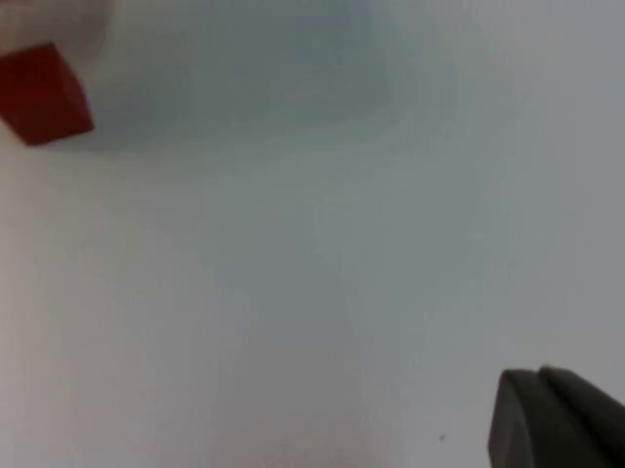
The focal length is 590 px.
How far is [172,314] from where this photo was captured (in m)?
0.37

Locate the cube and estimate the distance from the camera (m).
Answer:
[42,95], 0.393 m

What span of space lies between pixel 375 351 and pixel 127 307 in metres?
0.16

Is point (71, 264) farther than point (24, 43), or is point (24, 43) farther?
point (24, 43)

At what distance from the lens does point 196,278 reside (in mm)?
382

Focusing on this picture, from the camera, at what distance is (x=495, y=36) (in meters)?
0.46

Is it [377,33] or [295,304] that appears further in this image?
[377,33]

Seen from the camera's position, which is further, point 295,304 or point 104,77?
point 104,77

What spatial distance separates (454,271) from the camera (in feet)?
1.23

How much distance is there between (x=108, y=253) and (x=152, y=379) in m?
0.09

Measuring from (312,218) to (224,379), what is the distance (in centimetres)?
11.9

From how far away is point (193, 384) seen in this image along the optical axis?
0.35 metres

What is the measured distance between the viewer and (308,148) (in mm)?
420

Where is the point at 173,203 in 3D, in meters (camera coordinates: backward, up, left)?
(-0.407, 0.033, 0.094)

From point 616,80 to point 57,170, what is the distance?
1.330 feet

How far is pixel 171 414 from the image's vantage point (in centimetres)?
34.9

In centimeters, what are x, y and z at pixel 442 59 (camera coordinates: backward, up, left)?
(-45.0, 14.4, -9.9)

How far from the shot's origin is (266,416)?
1.134 ft
